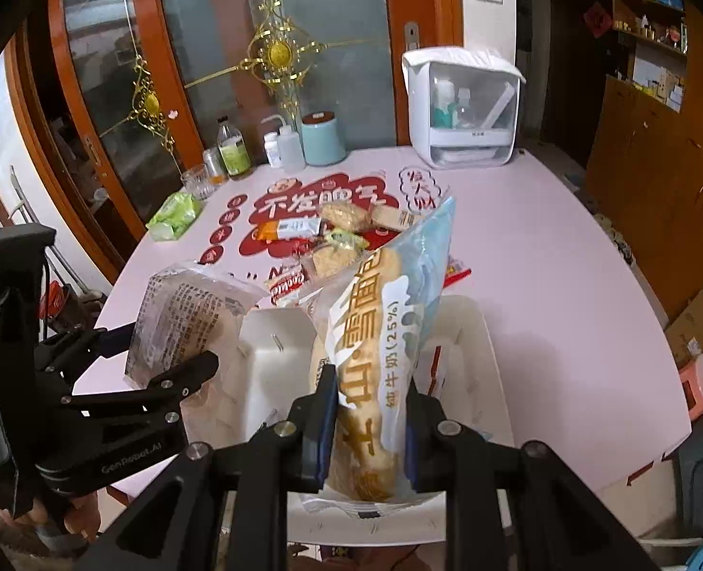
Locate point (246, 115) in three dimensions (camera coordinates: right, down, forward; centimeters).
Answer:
(-30.6, -49.3, 70.4)

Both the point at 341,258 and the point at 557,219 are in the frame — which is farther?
the point at 557,219

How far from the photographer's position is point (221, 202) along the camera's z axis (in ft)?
2.250

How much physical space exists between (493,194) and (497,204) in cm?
3.9

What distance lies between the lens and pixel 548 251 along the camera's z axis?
0.434 metres

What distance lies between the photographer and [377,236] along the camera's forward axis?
0.506 m

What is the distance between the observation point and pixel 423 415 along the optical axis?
0.279 ft

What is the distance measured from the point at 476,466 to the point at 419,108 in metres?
0.680

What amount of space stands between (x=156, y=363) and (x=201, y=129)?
0.841 m

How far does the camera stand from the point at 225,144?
26.63 inches

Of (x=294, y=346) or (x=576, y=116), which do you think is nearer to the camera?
(x=294, y=346)

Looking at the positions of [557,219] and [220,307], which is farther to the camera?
[557,219]

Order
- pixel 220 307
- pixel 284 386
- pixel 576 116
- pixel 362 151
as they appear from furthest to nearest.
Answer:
pixel 576 116, pixel 362 151, pixel 284 386, pixel 220 307

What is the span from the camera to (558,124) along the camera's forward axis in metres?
2.192

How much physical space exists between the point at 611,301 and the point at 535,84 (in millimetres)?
3196

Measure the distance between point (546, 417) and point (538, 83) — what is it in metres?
3.445

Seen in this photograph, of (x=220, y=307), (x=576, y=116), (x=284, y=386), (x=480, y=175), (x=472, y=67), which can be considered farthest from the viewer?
(x=576, y=116)

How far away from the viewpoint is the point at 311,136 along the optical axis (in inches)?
26.06

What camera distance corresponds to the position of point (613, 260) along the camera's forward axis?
0.398m

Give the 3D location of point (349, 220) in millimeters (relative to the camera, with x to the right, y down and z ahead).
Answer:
(-3, -112, 494)

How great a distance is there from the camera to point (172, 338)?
0.156 meters

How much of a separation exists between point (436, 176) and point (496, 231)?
0.225 metres

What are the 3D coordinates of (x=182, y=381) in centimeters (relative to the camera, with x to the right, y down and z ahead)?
(-9.3, 5.1, 13.4)
